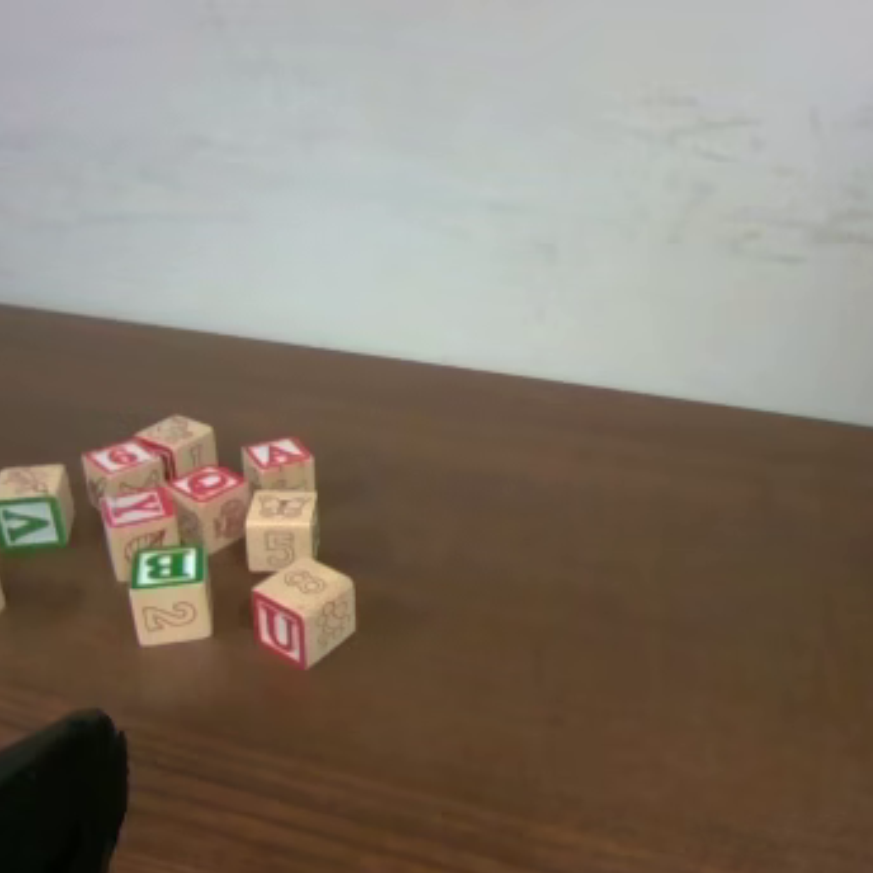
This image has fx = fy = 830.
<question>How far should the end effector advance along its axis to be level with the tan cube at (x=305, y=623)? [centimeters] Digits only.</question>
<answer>20.6</answer>
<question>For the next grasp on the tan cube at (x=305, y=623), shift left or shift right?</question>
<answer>left</answer>
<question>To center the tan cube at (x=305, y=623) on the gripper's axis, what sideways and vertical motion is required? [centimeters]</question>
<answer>left: 8.7, down: 13.2</answer>
